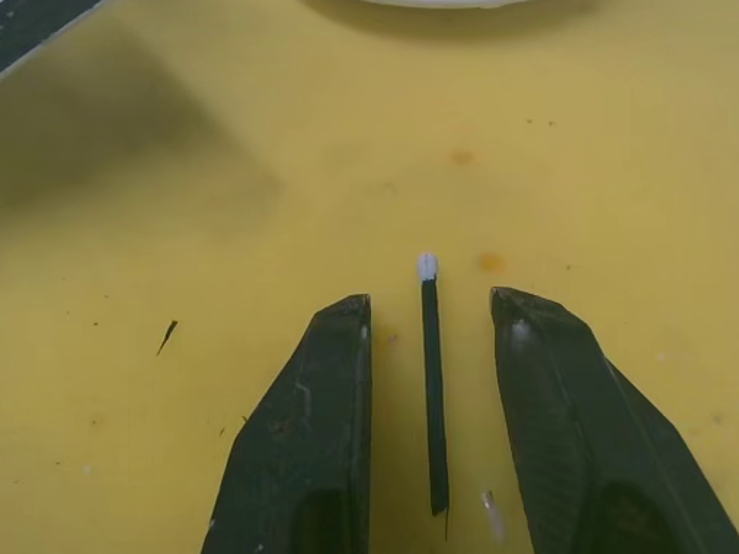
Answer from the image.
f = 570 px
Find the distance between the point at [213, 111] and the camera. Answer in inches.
5.5 inches
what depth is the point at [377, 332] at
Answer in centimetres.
10.6 centimetres
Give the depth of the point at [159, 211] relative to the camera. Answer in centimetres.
12.4 centimetres
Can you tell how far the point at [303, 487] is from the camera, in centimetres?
6.3 centimetres
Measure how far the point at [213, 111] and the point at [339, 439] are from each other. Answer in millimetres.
101 millimetres
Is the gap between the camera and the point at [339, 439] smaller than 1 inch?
no
